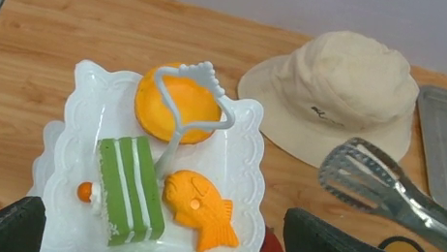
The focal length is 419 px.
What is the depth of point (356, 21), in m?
0.725
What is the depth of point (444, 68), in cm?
77.9
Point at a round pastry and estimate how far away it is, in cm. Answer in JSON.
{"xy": [196, 102], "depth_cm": 28.9}
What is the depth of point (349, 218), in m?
0.604
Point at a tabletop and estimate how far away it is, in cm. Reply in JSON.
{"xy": [9, 80], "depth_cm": 61.0}
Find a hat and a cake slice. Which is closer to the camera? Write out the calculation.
Hat: pixel (338, 94), depth ~ 56.9 cm
Cake slice: pixel (130, 191), depth ~ 25.4 cm
Depths: 25.4 < 56.9
Closer to the camera: cake slice
